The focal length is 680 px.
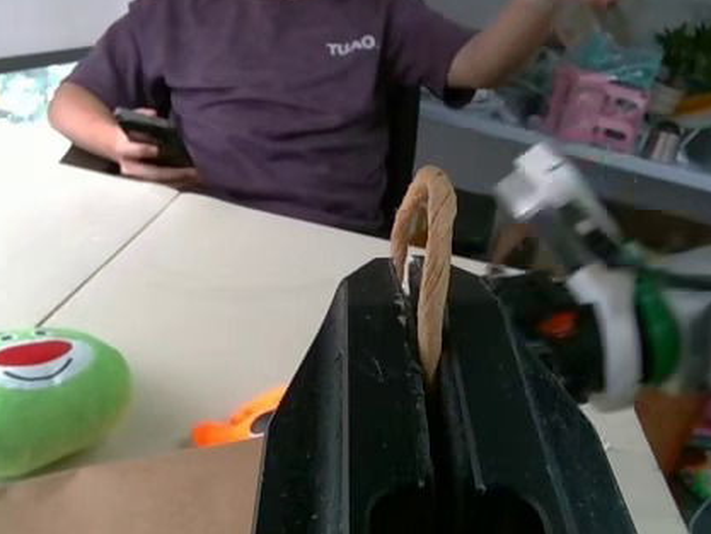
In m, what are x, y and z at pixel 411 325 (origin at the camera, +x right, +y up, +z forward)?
(0.006, -0.006, 0.074)

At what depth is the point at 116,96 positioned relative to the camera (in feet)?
3.45

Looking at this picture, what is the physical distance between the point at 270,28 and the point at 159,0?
201 millimetres

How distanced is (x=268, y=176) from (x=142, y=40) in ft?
1.05

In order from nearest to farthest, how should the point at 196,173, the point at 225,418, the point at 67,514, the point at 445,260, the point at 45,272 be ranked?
the point at 445,260, the point at 67,514, the point at 225,418, the point at 45,272, the point at 196,173

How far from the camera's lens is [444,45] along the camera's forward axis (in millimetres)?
1062

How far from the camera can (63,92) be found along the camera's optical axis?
3.323 feet

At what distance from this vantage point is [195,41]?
1.04 metres

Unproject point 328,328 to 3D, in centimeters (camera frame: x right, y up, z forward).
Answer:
(-0.3, -0.7, 7.6)

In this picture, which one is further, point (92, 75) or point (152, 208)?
point (92, 75)

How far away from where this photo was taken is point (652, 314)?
303 mm

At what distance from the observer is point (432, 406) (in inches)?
2.76

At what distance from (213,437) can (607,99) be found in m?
1.36

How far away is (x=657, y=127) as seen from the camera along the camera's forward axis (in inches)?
60.35

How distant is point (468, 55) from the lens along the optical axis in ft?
3.31

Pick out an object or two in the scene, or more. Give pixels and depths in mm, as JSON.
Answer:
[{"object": "person", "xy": [285, 84], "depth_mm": 1010}]

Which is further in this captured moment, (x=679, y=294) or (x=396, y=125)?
(x=396, y=125)

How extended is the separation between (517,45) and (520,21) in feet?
0.15
